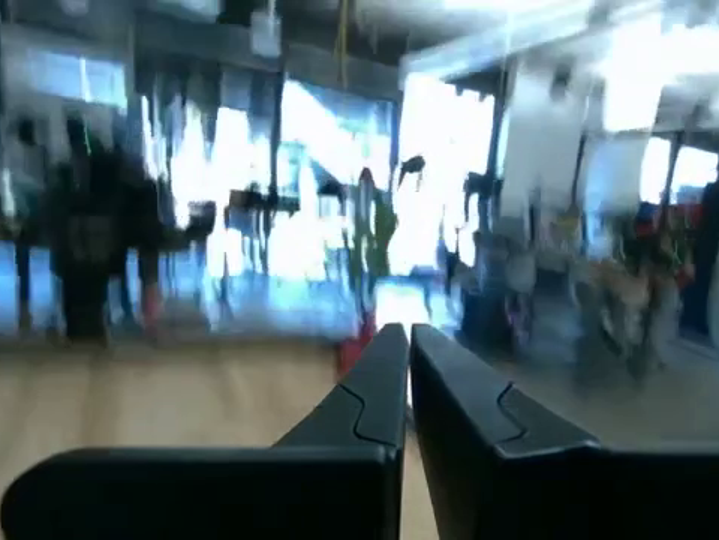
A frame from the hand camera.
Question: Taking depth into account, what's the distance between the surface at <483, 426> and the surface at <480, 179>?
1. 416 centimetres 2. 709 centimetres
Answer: 1. 416 centimetres

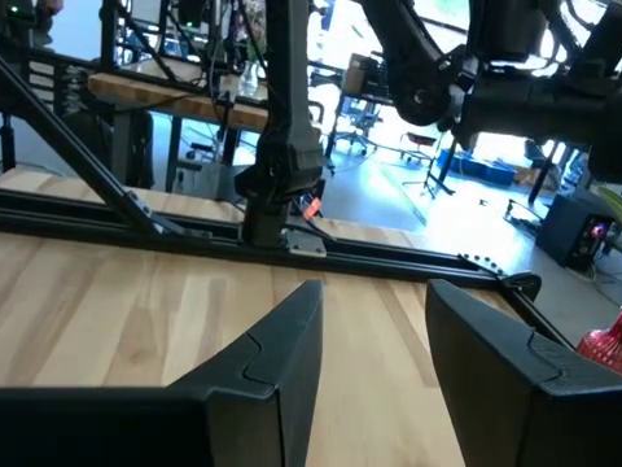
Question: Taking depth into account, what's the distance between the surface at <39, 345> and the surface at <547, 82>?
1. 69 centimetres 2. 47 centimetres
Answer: 2. 47 centimetres

